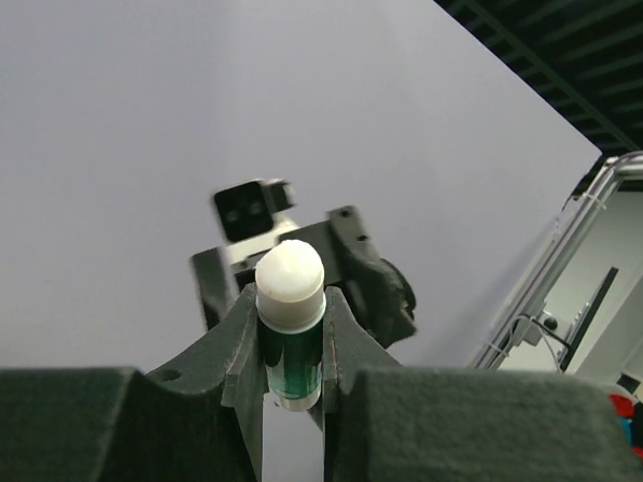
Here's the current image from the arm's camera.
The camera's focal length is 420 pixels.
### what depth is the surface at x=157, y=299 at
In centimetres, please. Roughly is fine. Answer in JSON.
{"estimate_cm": 71}

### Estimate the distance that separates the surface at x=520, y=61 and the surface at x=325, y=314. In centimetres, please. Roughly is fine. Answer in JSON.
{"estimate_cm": 276}

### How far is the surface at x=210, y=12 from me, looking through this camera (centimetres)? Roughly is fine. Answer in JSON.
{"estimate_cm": 65}

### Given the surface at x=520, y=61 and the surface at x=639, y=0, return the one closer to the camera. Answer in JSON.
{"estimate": "surface at x=639, y=0"}

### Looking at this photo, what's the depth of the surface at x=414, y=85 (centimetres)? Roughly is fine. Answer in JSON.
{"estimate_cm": 72}

